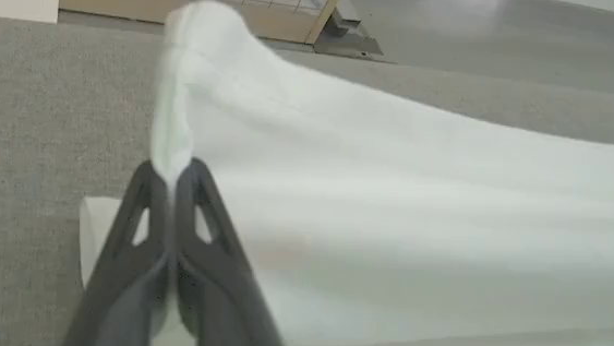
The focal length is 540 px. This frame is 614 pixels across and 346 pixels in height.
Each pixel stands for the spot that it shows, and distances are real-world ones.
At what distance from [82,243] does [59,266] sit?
0.046 feet

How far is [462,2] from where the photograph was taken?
1417 mm

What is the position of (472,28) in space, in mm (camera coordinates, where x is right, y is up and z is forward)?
(367, 333, 1352)

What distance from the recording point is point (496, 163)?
189 millimetres

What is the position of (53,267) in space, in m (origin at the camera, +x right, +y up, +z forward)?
(-0.109, -0.043, 0.220)

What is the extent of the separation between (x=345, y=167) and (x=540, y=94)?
1.309ft

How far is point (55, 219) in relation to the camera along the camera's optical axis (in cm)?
23.4

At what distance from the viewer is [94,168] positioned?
261 millimetres

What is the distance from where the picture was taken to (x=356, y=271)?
16.6 centimetres

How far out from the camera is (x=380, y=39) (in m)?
1.16

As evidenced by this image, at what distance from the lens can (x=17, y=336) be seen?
0.20 m

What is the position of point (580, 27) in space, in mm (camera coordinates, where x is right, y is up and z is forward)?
(696, 385, 1609)

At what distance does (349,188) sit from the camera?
159 millimetres

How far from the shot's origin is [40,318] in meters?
0.20

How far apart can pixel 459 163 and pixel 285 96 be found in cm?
6.7

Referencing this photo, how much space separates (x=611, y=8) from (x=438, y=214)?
4.984 ft

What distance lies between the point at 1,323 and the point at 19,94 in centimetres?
13.6

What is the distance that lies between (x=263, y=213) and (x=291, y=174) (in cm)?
1.3
